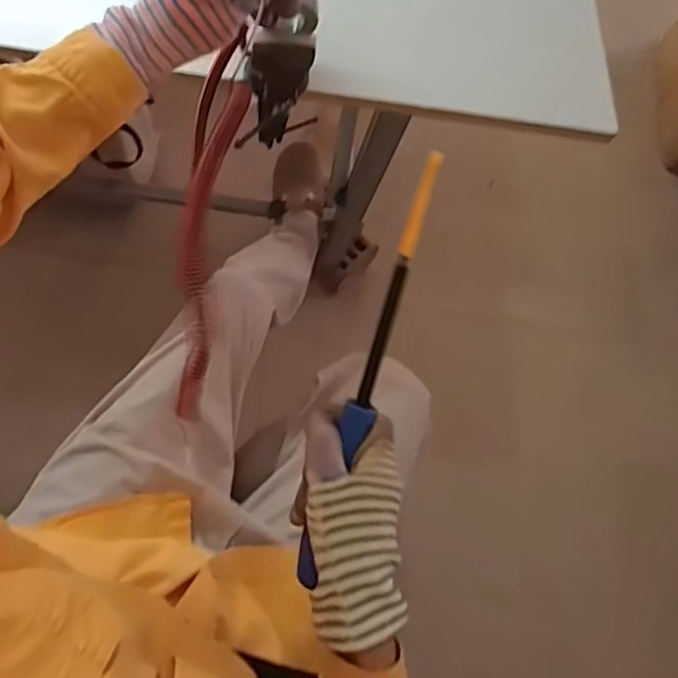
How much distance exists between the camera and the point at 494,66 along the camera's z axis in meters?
0.615

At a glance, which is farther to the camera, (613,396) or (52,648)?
(613,396)

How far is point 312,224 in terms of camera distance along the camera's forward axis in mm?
1038

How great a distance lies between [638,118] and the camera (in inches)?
61.37

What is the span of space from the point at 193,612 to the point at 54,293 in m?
0.783

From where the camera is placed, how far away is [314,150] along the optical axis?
40.71 inches

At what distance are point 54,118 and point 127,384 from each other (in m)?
0.372

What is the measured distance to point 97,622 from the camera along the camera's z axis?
0.309m

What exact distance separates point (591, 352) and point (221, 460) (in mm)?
1148

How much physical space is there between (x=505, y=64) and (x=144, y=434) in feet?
1.746

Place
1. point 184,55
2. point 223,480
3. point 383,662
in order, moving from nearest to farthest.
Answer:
1. point 184,55
2. point 383,662
3. point 223,480

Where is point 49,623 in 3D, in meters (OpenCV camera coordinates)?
(-0.132, 0.123, 0.280)

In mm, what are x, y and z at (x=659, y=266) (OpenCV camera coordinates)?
(717, -190, 1469)

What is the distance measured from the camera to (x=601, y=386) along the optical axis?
152.1 centimetres

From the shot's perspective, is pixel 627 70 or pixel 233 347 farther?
pixel 627 70

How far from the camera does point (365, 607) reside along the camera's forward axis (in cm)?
41.4

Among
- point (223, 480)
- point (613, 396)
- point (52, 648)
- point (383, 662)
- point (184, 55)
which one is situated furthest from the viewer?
point (613, 396)

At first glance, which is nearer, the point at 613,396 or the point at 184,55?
the point at 184,55

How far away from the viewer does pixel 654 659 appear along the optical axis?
1.400m

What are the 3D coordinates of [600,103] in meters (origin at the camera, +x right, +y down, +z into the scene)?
(0.254, -0.239, 0.595)

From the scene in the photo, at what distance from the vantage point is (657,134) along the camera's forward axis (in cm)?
156.2

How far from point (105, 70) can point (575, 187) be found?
4.871ft

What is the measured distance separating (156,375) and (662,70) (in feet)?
5.105
